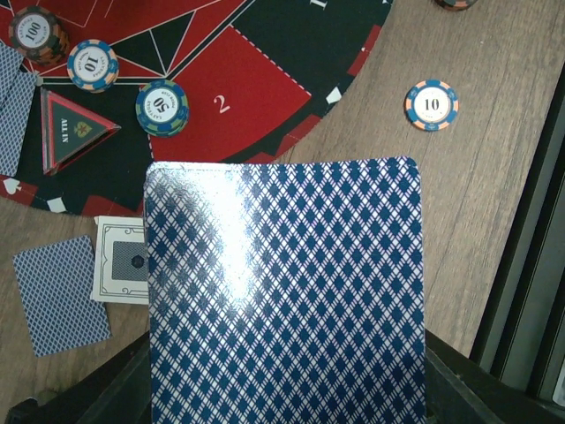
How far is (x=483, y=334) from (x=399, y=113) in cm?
18.3

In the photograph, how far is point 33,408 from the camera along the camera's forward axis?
0.819ft

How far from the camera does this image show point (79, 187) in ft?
0.910

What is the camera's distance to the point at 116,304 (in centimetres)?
27.6

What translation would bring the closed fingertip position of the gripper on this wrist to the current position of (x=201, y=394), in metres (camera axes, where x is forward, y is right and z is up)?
(-0.023, -0.018, -0.003)

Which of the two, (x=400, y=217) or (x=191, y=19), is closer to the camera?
(x=400, y=217)

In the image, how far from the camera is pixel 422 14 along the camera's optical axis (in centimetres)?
27.1

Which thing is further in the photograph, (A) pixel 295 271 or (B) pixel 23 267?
(B) pixel 23 267

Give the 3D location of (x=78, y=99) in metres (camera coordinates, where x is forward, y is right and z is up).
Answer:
(0.279, -0.169, 0.094)

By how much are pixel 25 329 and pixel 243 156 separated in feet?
0.745

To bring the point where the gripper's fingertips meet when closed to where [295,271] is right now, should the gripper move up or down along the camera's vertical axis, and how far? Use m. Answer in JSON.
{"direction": "up", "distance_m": 0.023}

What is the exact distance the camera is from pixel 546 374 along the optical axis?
25.9cm

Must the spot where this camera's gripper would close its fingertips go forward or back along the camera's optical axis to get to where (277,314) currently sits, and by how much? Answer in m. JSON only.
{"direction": "back", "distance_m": 0.022}

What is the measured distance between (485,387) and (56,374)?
32.5 cm

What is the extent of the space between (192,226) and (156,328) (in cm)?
2.2

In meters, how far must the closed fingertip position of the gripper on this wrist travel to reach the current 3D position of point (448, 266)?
0.212

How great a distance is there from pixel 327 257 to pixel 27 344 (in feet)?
1.036

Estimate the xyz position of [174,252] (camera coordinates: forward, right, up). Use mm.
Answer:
(72, -23, -8)

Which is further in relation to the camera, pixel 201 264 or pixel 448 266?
pixel 448 266

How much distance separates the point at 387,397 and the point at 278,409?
2.3cm

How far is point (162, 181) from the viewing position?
2.84 inches

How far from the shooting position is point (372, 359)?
72 millimetres

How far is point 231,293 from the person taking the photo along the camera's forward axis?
7.2 cm

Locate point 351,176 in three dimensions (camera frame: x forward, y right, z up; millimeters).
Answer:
(75, 14, 8)

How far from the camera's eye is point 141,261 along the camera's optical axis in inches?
10.09
